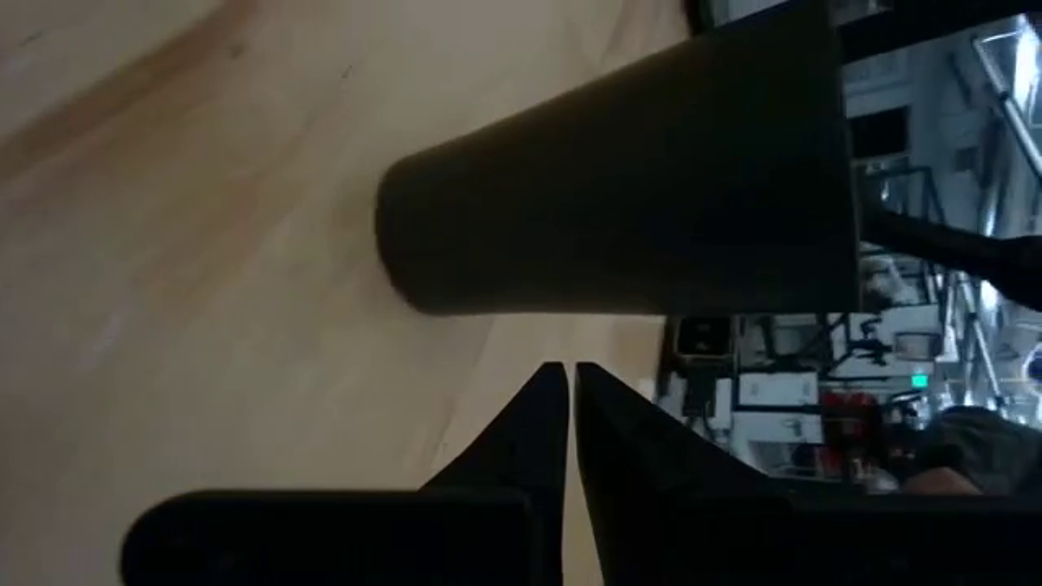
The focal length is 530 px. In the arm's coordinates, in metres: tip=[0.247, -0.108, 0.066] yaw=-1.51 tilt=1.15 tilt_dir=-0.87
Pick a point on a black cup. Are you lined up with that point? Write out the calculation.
Black cup: pixel (627, 196)
Going straight down, the gripper lands at: (318, 397)
Error right in the image ≈ 0.008 m
Error up in the image ≈ 0.044 m
Image right, in the arm's axes = (cos(yaw), sin(yaw)) = (cos(-1.51), sin(-1.51)) = (0.061, -0.998)
Image up, in the arm's axes = (-sin(yaw), cos(yaw)) = (0.998, 0.061)
Move = error right × image right + error up × image up = 0.008 × (0.061, -0.998) + 0.044 × (0.998, 0.061) = (0.044, -0.005) m
Goal = tip + move = (0.247, -0.108) + (0.044, -0.005) = (0.291, -0.113) m
Distance to move = √(0.044² + (-0.005)²) = 0.044 m
Lined up (within 0.02 m)? 0.044 ≥ 0.02, so no
